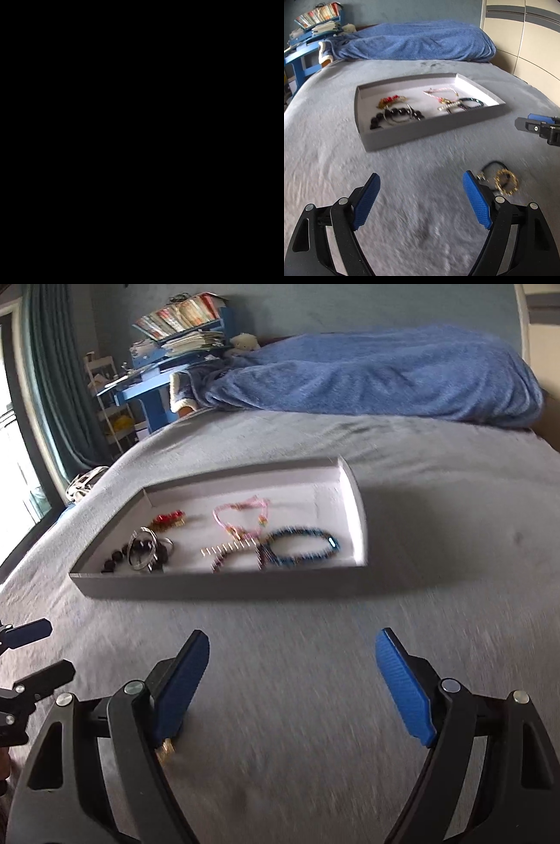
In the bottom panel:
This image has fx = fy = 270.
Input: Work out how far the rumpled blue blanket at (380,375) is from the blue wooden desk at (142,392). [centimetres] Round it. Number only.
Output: 137
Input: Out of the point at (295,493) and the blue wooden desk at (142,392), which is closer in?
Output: point at (295,493)
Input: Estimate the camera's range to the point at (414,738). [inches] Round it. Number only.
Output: 4
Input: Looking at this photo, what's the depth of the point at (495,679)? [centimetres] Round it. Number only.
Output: 12
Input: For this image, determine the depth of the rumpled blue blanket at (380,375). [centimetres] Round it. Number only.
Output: 65
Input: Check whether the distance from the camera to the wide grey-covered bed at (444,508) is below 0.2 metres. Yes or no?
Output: No.
